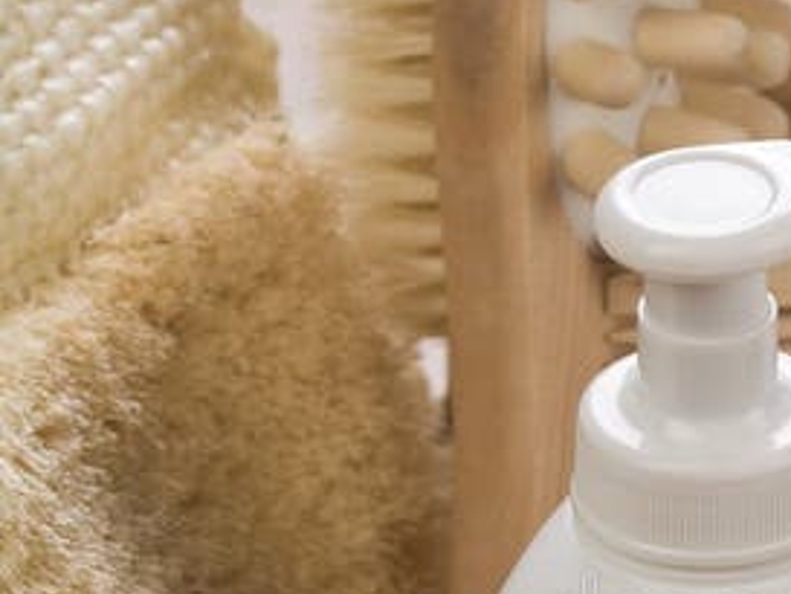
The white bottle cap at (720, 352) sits 65 cm from the camera.
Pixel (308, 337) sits 75 cm from the camera.
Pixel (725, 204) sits 65 cm from the camera.
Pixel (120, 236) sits 72 cm from the camera.
